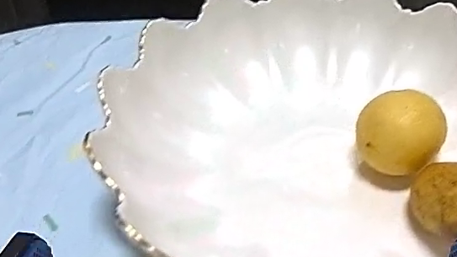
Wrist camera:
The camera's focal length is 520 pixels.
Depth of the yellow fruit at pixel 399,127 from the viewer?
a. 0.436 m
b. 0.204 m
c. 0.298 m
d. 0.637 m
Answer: c
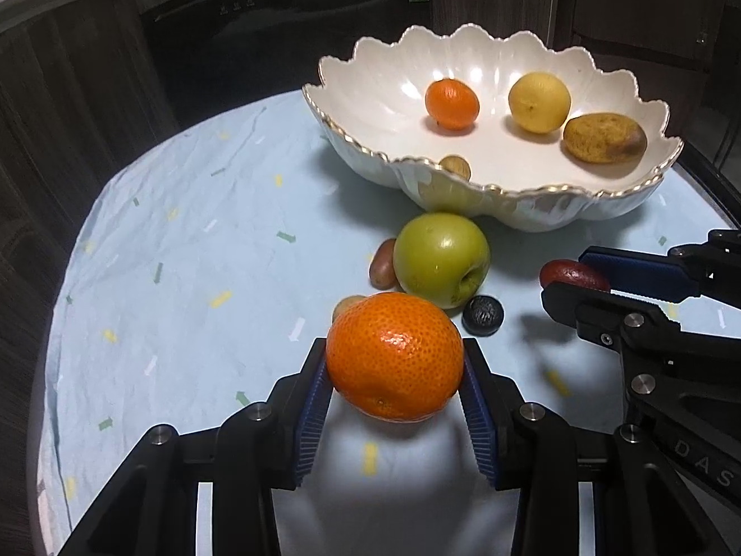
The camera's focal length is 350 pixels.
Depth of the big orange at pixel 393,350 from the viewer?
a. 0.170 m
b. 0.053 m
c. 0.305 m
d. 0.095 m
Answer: d
